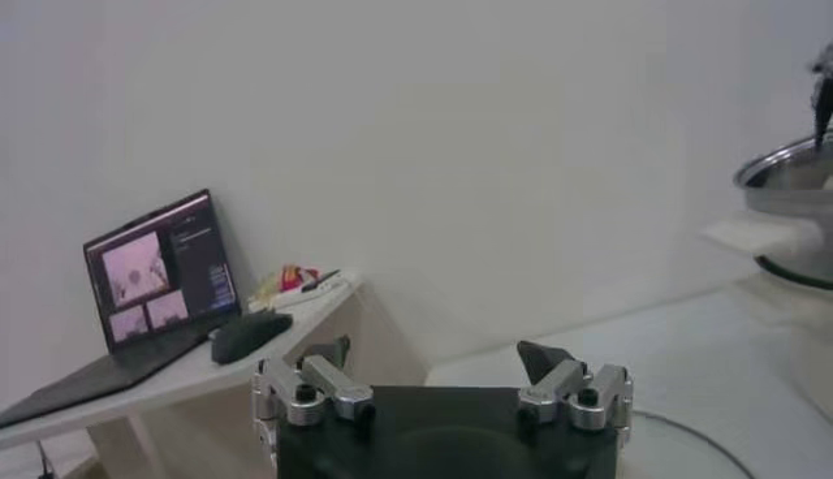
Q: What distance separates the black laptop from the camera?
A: 34.4 inches.
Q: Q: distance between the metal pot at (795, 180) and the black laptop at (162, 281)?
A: 40.0 inches.
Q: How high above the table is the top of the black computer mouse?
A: 9.5 inches.
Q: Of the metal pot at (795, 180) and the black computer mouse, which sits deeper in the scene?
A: The black computer mouse.
